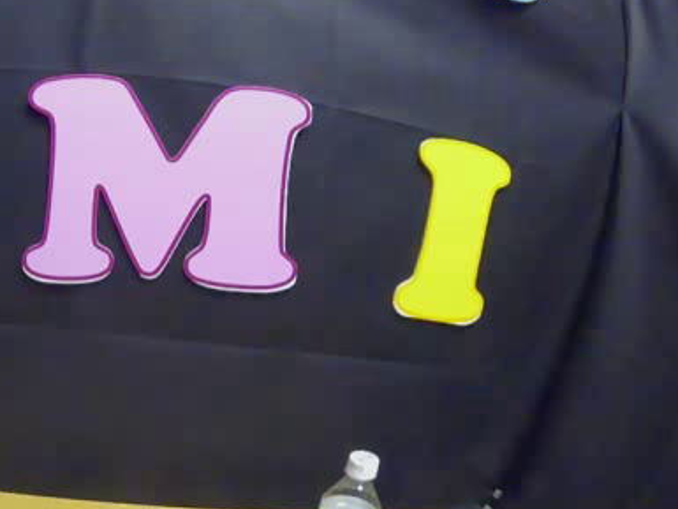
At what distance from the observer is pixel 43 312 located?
647mm

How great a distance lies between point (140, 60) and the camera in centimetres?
65.7

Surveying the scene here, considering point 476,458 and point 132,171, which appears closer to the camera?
point 132,171

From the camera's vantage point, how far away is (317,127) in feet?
2.393

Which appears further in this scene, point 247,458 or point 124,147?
point 247,458

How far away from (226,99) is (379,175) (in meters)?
0.221

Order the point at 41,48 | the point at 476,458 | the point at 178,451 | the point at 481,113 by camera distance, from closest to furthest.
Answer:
the point at 41,48, the point at 178,451, the point at 481,113, the point at 476,458

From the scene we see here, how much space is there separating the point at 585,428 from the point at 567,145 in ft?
1.653

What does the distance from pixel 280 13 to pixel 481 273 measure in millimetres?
486

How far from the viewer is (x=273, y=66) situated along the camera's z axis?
709 mm

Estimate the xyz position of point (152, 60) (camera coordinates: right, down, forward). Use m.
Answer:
(-0.204, -0.286, 0.662)

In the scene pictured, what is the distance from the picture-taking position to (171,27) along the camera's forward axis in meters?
0.666

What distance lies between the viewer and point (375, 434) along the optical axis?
822mm

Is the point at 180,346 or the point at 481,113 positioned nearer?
the point at 180,346

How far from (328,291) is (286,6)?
0.442 metres

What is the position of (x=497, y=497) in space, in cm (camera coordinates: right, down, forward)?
(32.4, 47.7, 96.3)

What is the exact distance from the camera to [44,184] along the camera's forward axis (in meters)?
0.632

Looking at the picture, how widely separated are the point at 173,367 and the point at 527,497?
676 mm

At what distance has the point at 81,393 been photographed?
0.673 m

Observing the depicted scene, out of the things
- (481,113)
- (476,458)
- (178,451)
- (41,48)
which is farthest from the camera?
(476,458)

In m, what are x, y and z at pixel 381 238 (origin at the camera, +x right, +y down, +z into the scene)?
(0.057, -0.026, 0.774)

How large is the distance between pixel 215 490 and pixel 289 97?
24.65 inches

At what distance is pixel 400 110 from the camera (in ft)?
2.512
